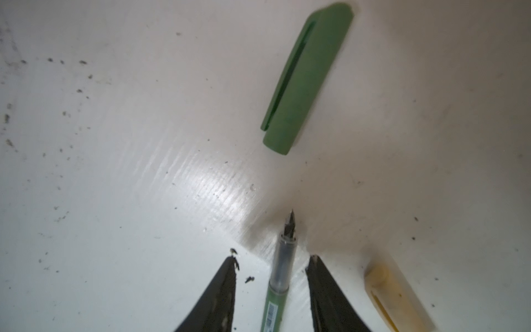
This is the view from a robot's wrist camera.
Question: If the robot grabbed the green pen at column 277, row 273 when it meant to grab the tan cap at column 396, row 299, did it err to the right or left?
Answer: Left

Question: After mirroring the image horizontally, which of the two has the larger x coordinate, the green cap at column 306, row 78 or the tan cap at column 396, row 299?
Answer: The green cap

Question: If a scanner read this picture from top to bottom, which of the tan cap at column 396, row 299 or the green cap at column 306, row 78 would get scanned first?
Answer: The green cap

